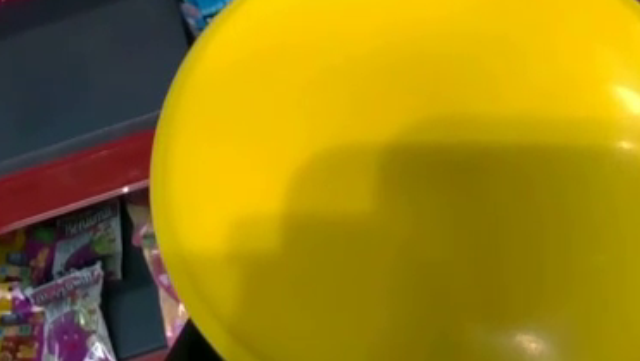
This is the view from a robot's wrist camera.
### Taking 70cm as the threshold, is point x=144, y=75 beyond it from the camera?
no

